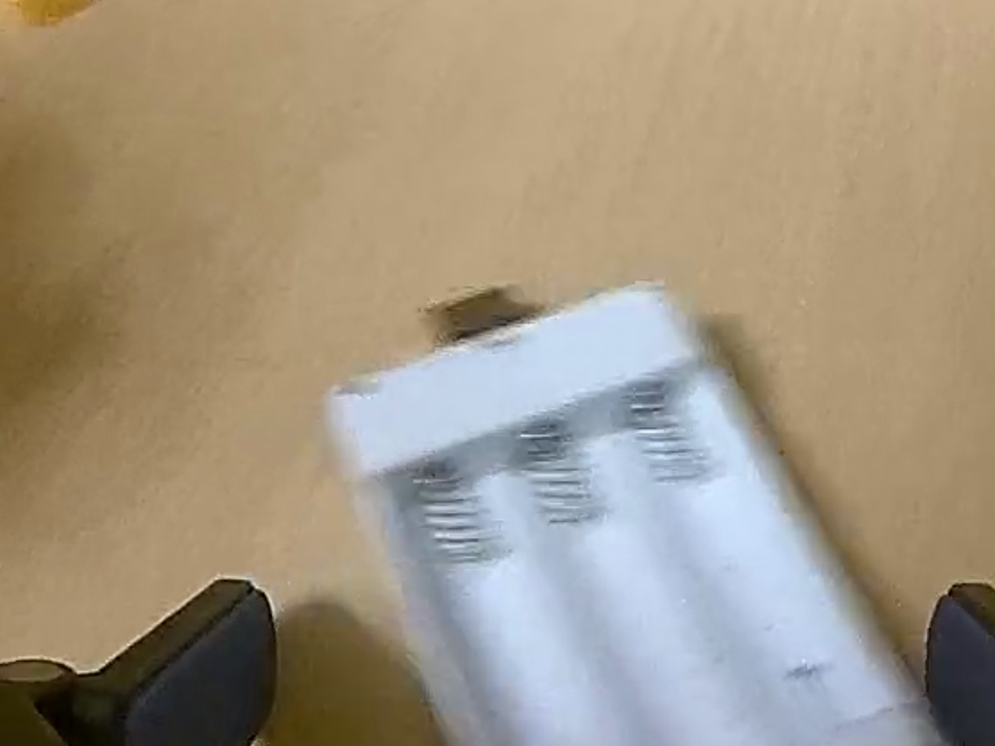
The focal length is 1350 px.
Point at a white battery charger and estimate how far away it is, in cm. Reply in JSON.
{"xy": [643, 605], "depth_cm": 16.8}
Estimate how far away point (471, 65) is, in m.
0.236
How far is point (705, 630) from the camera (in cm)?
16.6
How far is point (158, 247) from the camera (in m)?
0.212
